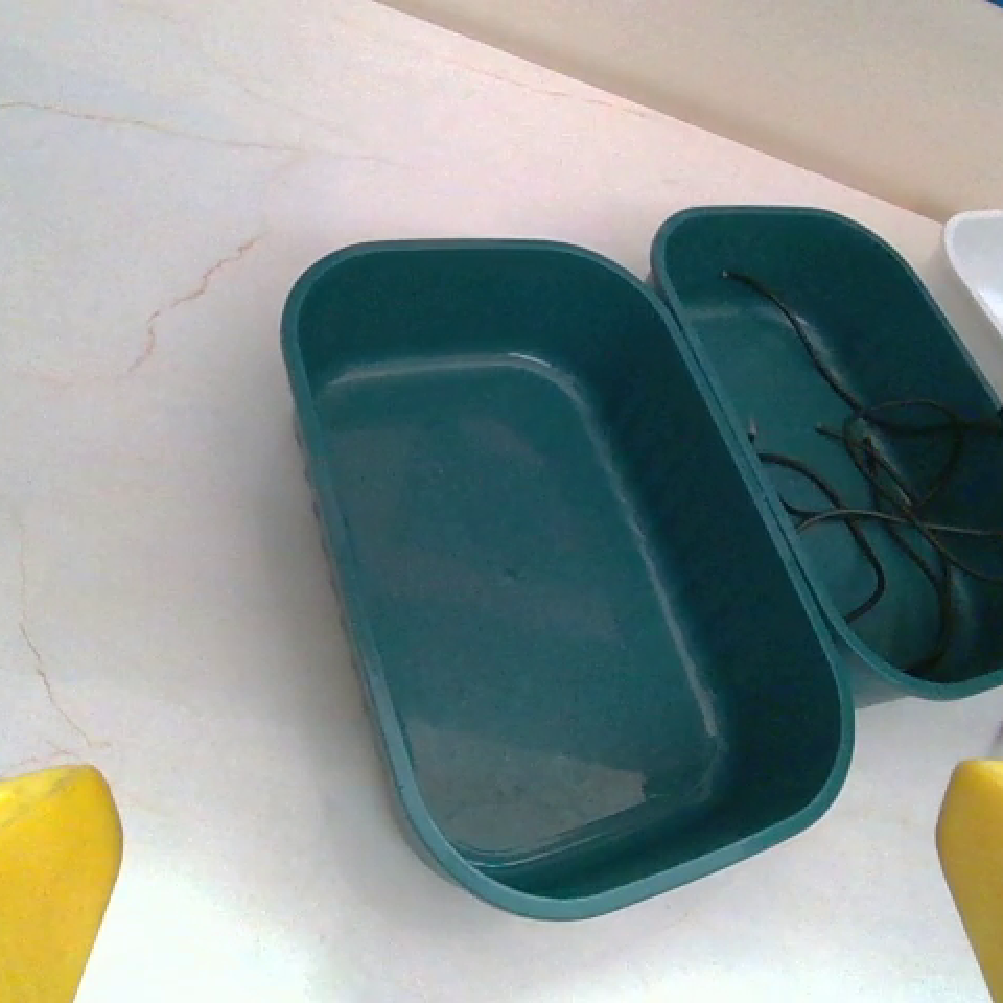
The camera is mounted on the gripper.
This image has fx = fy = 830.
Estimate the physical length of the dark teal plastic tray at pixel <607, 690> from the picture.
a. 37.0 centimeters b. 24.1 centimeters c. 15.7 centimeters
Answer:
b
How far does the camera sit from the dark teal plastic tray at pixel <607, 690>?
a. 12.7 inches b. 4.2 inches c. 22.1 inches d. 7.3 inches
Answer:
a
